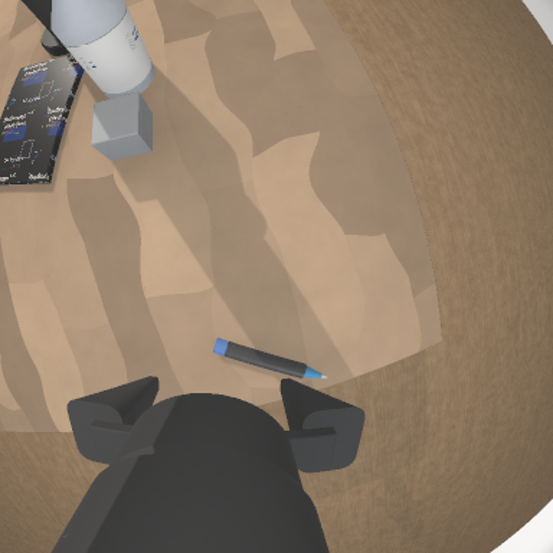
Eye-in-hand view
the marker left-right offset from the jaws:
right by 3.5 cm
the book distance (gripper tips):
34.3 cm
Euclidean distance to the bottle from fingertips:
26.9 cm
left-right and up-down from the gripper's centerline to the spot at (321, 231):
right by 8.9 cm, up by 9.6 cm
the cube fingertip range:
21.4 cm
